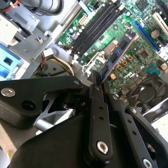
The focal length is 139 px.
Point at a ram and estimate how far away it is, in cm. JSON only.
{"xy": [118, 54], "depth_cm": 13.6}
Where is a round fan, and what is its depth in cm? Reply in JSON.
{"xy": [146, 94], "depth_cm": 31.2}
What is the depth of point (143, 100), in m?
0.307
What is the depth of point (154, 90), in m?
0.300
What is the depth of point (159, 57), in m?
0.369
